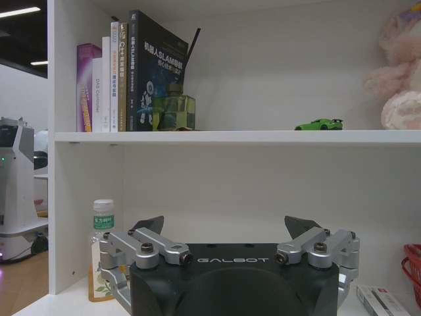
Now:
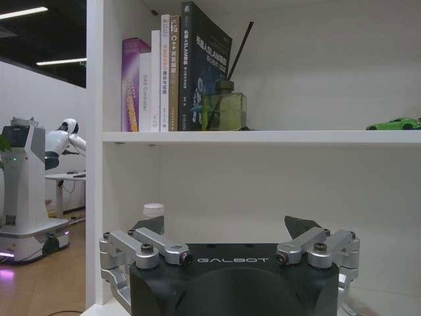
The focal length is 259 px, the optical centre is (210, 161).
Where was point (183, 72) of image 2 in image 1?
[131, 76]
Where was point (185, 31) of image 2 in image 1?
[132, 37]
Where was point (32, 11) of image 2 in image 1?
[25, 11]
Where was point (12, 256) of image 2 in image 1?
[1, 255]
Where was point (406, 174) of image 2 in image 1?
[346, 171]
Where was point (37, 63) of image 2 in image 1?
[31, 63]
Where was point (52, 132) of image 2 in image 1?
[41, 132]
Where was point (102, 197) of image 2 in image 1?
[55, 193]
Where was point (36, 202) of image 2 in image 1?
[25, 201]
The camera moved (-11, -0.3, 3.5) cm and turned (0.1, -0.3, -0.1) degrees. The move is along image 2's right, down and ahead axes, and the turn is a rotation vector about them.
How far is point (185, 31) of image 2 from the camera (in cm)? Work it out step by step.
Match in image 1: (132, 37)
Lens distortion: small
Without the rotation = (132, 37) rotated by (-0.1, 0.3, 0.1) degrees = (134, 38)
Parallax in x = 134 - 185 = -51 px
Pixels from centre = 134 - 210 = -76 px
Depth = (focal length * move right - pixels from centre * move ahead) / parallax = (259 * (-11) - (-76) * 3.5) / (-51) = (-2849 - (-266)) / (-51) = -2583 / (-51) = 50.6 cm
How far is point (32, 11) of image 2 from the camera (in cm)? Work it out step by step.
Match in image 1: (25, 11)
Lens distortion: small
Without the rotation = (25, 11) rotated by (-0.1, 0.3, 0.1) degrees = (27, 12)
Parallax in x = 27 - 32 = -5 px, too small to triangulate
Depth by eye ~ 455.7 cm
